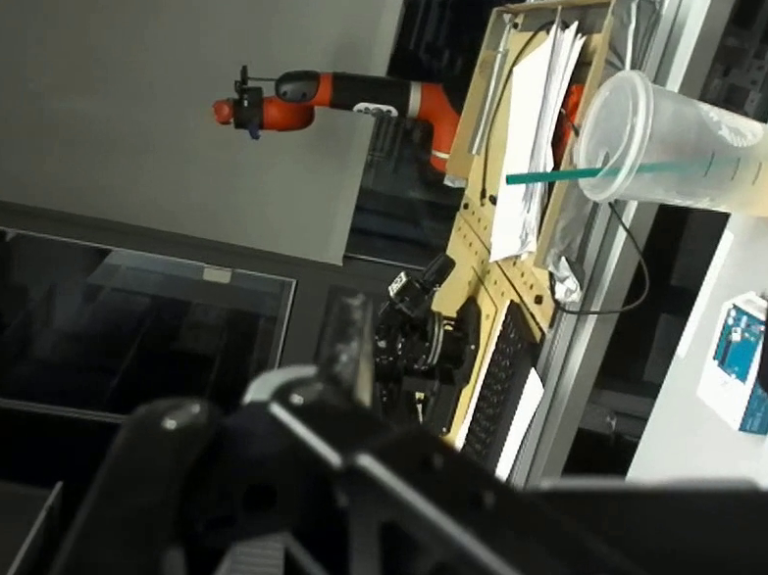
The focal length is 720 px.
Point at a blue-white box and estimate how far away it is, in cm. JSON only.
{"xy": [739, 363], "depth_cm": 57.1}
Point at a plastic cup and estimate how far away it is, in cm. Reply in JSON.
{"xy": [703, 157], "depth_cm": 51.9}
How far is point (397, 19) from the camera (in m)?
2.180
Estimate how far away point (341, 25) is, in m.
2.176
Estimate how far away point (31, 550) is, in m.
2.450
